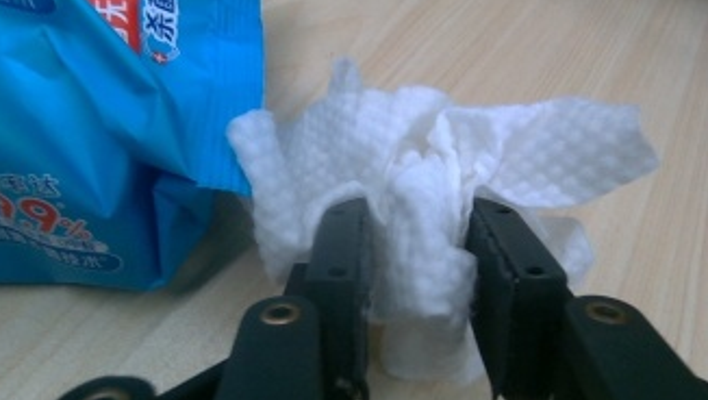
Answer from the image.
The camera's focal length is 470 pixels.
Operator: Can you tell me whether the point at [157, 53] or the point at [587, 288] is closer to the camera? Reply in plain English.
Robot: The closer one is the point at [157, 53].
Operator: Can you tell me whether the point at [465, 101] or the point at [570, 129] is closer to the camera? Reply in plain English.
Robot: The closer one is the point at [570, 129].
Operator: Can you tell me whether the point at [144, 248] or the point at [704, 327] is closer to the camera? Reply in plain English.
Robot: The closer one is the point at [144, 248].
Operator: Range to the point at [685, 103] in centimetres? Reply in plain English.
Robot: Depth: 20.2 cm.
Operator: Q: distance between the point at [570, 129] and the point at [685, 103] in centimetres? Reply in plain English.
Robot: approx 15.1 cm
